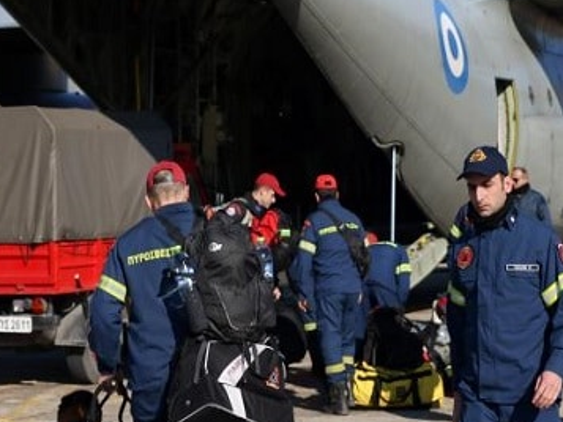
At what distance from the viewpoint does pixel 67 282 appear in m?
13.2

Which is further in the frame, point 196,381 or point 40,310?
point 40,310

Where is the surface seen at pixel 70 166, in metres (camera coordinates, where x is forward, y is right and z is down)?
(13.50, -1.83, -0.39)

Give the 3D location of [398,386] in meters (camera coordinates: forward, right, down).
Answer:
(12.14, 0.90, 1.35)

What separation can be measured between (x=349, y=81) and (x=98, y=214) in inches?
110

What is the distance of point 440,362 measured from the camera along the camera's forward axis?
486 inches

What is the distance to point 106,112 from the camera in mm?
14838

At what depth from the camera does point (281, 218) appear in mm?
15553

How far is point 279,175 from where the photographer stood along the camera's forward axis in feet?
60.7

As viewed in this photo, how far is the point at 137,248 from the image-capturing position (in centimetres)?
634

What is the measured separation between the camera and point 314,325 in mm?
12260

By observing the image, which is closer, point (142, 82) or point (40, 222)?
point (40, 222)

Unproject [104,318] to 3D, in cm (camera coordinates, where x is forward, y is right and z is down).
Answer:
(629, -71, 43)

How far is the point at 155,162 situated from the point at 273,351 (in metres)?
8.76

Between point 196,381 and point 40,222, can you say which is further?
point 40,222

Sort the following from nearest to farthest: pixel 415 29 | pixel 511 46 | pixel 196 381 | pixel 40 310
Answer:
pixel 196 381, pixel 40 310, pixel 415 29, pixel 511 46

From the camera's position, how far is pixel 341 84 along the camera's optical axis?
48.5 feet

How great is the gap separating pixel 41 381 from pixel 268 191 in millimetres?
2989

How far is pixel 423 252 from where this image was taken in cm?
1641

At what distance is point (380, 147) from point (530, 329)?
9.28 metres

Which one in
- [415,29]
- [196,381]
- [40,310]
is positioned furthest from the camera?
[415,29]

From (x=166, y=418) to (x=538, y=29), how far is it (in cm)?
1460

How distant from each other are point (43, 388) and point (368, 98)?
13.7ft
